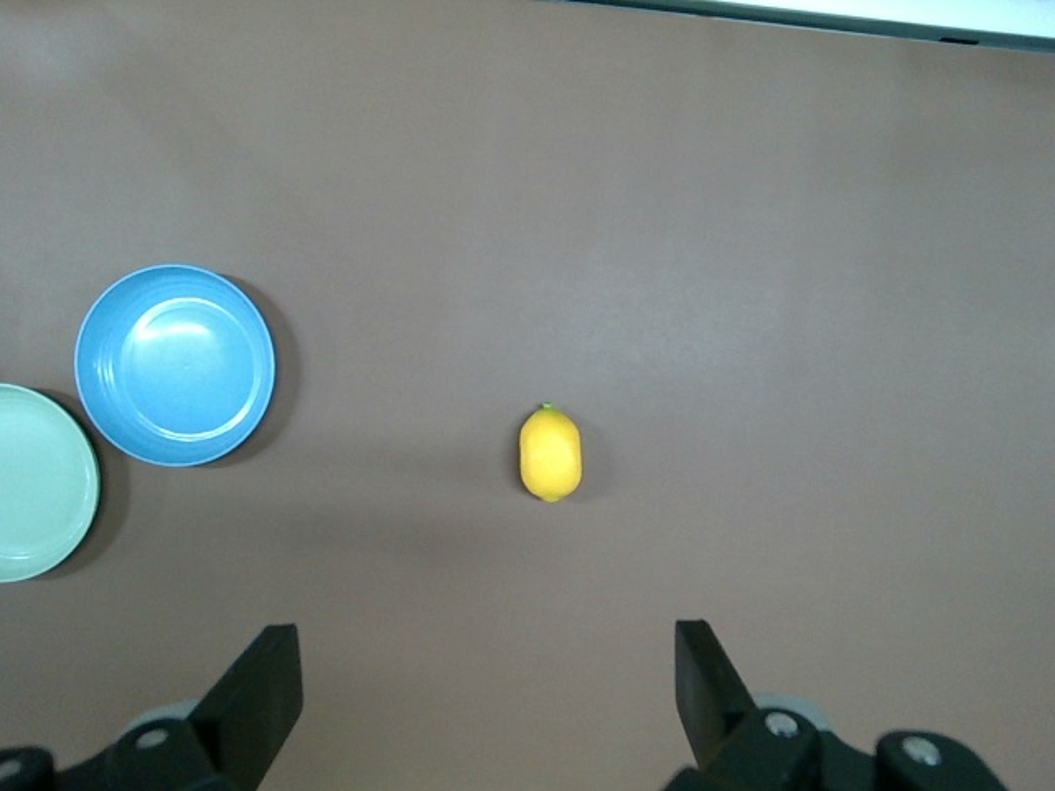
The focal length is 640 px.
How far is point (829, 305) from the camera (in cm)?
63.1
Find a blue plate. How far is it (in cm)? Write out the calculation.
Position in the image: (173, 361)
Endpoints: (174, 264), (174, 465)
Apparent size = 465 - 264 = 201 px
Actual size ≈ 19.8 cm
Distance = focal length × actual size / apparent size = 640 × 19.8 / 201 = 63.0 cm
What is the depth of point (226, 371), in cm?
63.5
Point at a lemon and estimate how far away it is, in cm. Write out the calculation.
Position in the image: (551, 452)
Endpoints: (550, 404), (550, 501)
Apparent size = 501 - 404 = 97 px
Actual size ≈ 9.2 cm
Distance = focal length × actual size / apparent size = 640 × 9.2 / 97 = 60.7 cm
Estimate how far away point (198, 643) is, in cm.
65.3
